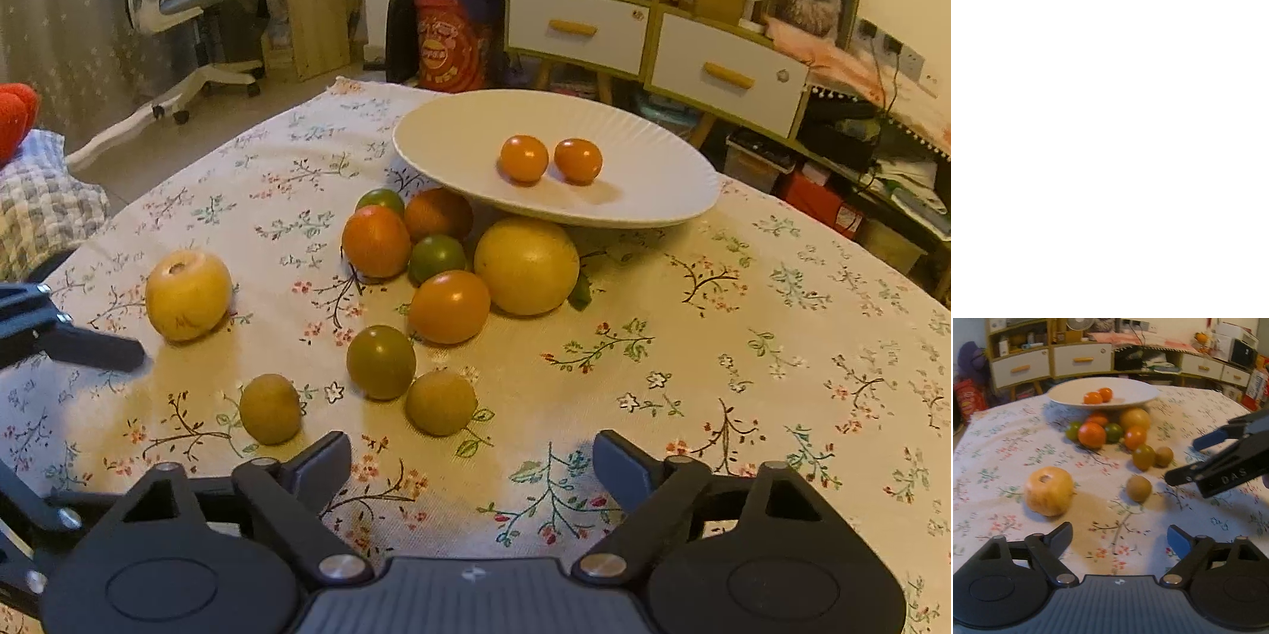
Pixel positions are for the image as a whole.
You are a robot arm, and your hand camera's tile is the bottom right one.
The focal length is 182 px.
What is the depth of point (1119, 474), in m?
0.214
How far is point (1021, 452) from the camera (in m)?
0.231
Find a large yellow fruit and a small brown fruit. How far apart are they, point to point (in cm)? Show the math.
Large yellow fruit: at (1049, 491), depth ≈ 14.8 cm
Small brown fruit: at (1138, 488), depth ≈ 17.7 cm
Difference across the image ≈ 7.9 cm
Depth difference = 17.7 − 14.8 = 2.9 cm
Distance = √(difference across the image² + depth difference²) = √(7.9² + 2.9²) = 8.4 cm
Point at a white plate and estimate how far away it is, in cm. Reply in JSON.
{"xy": [1067, 396], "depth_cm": 31.5}
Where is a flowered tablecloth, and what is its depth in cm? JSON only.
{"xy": [992, 454], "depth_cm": 22.2}
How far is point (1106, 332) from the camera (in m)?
0.971
